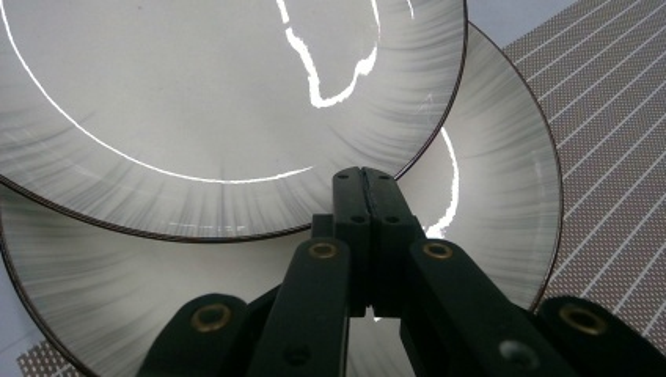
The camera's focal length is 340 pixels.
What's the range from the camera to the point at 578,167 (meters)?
Around 0.173 m

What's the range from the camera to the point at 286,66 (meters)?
Around 0.180 m

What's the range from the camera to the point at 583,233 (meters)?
Around 0.156 m

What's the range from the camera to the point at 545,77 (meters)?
Around 0.198 m

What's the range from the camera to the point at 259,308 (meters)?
Around 0.065 m

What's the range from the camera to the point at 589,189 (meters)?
Around 0.168 m

